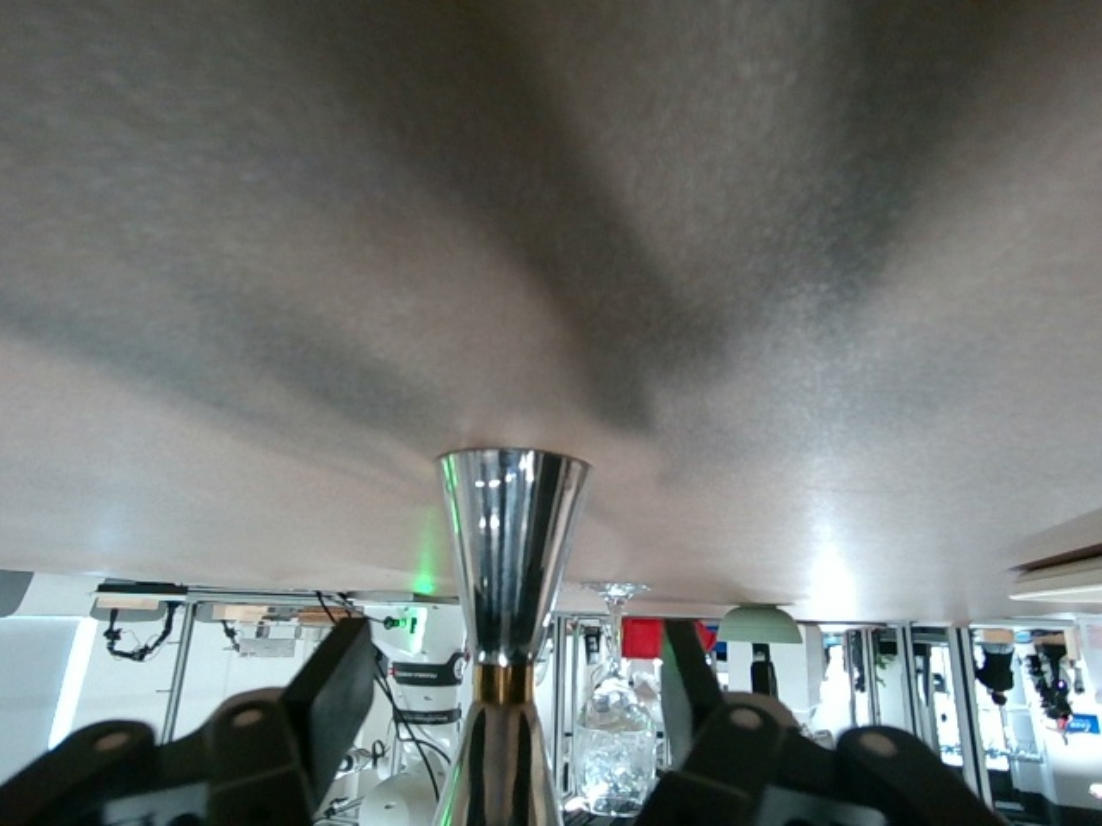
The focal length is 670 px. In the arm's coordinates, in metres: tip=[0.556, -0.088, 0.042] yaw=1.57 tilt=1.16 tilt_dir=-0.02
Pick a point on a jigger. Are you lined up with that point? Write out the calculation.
Jigger: at (512, 551)
Where the gripper would land, going straight down: (521, 475)
Error right in the image ≈ 0.000 m
Error up in the image ≈ 0.013 m, ignoring height (the point only appears below the landing spot because of the viewpoint)
Image right, in the arm's axes = (cos(yaw), sin(yaw)) = (cos(1.57), sin(1.57)) = (0.001, 1.000)
Image up, in the arm's axes = (-sin(yaw), cos(yaw)) = (-1.000, 0.001)
Move = error right · image right + error up · image up = 0.000 · (0.001, 1.000) + 0.013 · (-1.000, 0.001) = (-0.013, 0.000) m
Goal = tip + move = (0.556, -0.088) + (-0.013, 0.000) = (0.543, -0.088) m
Length of the move = √((-0.013)² + 0.000²) = 0.013 m
Lined up (within 0.02 m)? 0.013 < 0.02, so yes
